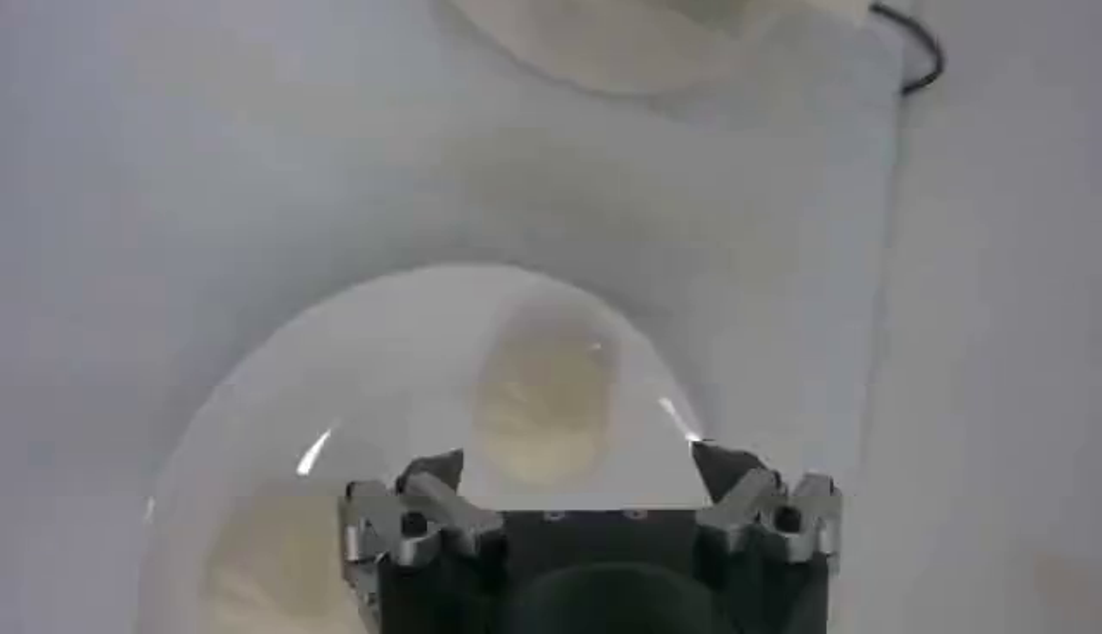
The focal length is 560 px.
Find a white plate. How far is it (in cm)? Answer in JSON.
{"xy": [350, 397], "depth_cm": 30.3}
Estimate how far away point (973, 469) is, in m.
0.40
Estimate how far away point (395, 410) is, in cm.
31.3
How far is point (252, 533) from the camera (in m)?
0.28
